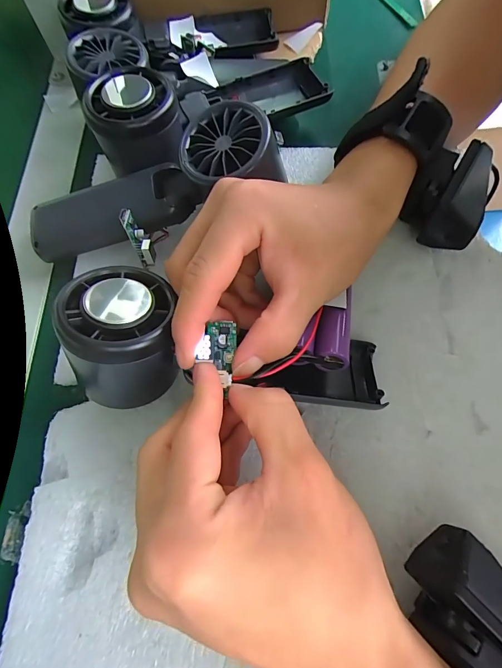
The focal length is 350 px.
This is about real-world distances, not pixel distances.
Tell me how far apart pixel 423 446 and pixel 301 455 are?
103 millimetres

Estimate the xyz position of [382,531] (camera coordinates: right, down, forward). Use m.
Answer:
(0.067, 0.100, 0.177)

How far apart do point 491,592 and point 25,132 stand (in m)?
0.521

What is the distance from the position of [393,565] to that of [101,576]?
144mm

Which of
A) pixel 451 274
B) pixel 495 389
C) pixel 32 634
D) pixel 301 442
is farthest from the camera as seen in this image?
pixel 451 274

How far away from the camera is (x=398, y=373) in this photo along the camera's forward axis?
0.202 m

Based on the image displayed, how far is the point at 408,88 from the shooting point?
0.189m

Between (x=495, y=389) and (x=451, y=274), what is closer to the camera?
(x=495, y=389)

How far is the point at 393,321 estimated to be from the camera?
0.214 meters

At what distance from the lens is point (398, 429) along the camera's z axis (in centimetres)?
19.4

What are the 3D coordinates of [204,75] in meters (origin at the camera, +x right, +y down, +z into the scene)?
(-0.035, -0.197, 0.266)

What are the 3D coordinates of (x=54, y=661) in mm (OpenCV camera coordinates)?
(-90, 151, 160)

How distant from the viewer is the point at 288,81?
0.860 feet

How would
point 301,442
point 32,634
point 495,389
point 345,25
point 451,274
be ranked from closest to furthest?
point 301,442 < point 32,634 < point 495,389 < point 451,274 < point 345,25

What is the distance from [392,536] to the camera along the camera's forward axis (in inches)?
6.92

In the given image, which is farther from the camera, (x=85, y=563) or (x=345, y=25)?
(x=345, y=25)

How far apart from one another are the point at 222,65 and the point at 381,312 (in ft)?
0.758

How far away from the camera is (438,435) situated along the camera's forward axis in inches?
7.54

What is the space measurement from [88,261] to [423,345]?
0.218 meters

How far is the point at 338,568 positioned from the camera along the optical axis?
0.347 ft

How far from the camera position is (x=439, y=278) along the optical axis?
22.1 centimetres

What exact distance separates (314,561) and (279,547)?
0.012 meters

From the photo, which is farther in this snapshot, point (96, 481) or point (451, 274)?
point (451, 274)
